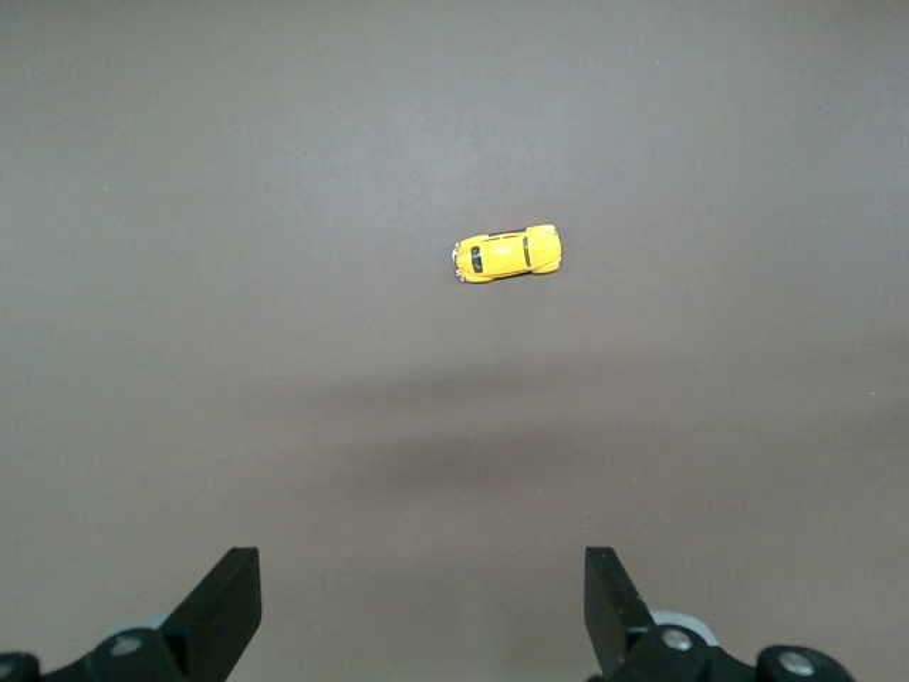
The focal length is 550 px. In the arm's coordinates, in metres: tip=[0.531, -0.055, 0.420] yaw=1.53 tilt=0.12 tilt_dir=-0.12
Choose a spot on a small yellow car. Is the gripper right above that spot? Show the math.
Small yellow car: pixel (531, 249)
Going straight down, the gripper lands at: (452, 324)
Gap right in the image ~ 0.081 m
Gap up in the image ~ 0.077 m
Image right, in the arm's axes = (cos(yaw), sin(yaw)) = (cos(1.53), sin(1.53)) = (0.041, 0.999)
Image up, in the arm's axes = (-sin(yaw), cos(yaw)) = (-0.999, 0.041)
Move = gap right * image right + gap up * image up = 0.081 * (0.041, 0.999) + 0.077 * (-0.999, 0.041) = (-0.074, 0.084) m
New position = tip + move = (0.531, -0.055) + (-0.074, 0.084) = (0.457, 0.029) m
Length of the move = sqrt((-0.074)**2 + 0.084**2) = 0.112 m
Lined up (within 0.02 m)? 0.112 >= 0.02, so no
